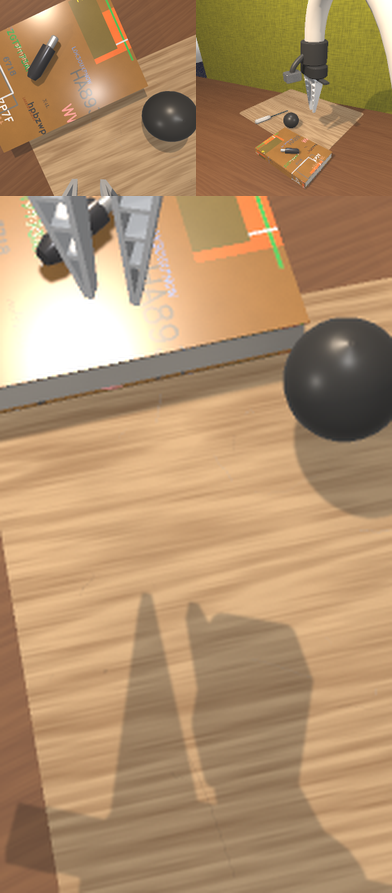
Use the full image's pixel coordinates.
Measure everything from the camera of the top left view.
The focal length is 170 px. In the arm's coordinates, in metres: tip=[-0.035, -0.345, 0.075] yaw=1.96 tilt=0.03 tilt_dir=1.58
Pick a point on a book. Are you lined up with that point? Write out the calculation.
Book: at (68, 79)
Spot straight below the gripper: (83, 136)
Offset right in the image ≈ -0.019 m
Offset up in the image ≈ 0.073 m
Image right, in the arm's axes = (cos(yaw), sin(yaw)) = (cos(1.96), sin(1.96)) = (-0.379, 0.925)
Image up, in the arm's axes = (-sin(yaw), cos(yaw)) = (-0.925, -0.379)
Move = offset right · image right + offset up · image up = -0.019 · (-0.379, 0.925) + 0.073 · (-0.925, -0.379) = (-0.060, -0.045) m
New position = tip + move = (-0.035, -0.345) + (-0.060, -0.045) = (-0.095, -0.390) m
Distance to move = √((-0.060)² + (-0.045)²) = 0.075 m
Lined up (within 0.02 m)? 0.075 ≥ 0.02, so no
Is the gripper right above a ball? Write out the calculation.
Ball: at (170, 116)
Spot straight below the gripper: (83, 136)
Offset right in the image ≈ 0.083 m
Offset up in the image ≈ 0.036 m
Image right, in the arm's axes = (cos(yaw), sin(yaw)) = (cos(1.96), sin(1.96)) = (-0.379, 0.925)
Image up, in the arm's axes = (-sin(yaw), cos(yaw)) = (-0.925, -0.379)
Move = offset right · image right + offset up · image up = 0.083 · (-0.379, 0.925) + 0.036 · (-0.925, -0.379) = (-0.065, 0.063) m
New position = tip + move = (-0.035, -0.345) + (-0.065, 0.063) = (-0.100, -0.282) m
Distance to move = √((-0.065)² + 0.063²) = 0.091 m
Lined up (within 0.02 m)? 0.091 ≥ 0.02, so no
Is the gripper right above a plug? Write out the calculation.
Plug: at (42, 59)
Spot straight below the gripper: (83, 136)
Offset right in the image ≈ -0.045 m
Offset up in the image ≈ 0.093 m
Image right, in the arm's axes = (cos(yaw), sin(yaw)) = (cos(1.96), sin(1.96)) = (-0.379, 0.925)
Image up, in the arm's axes = (-sin(yaw), cos(yaw)) = (-0.925, -0.379)
Move = offset right · image right + offset up · image up = -0.045 · (-0.379, 0.925) + 0.093 · (-0.925, -0.379) = (-0.069, -0.077) m
New position = tip + move = (-0.035, -0.345) + (-0.069, -0.077) = (-0.104, -0.422) m
Distance to move = √((-0.069)² + (-0.077)²) = 0.103 m
Lined up (within 0.02 m)? 0.103 ≥ 0.02, so no
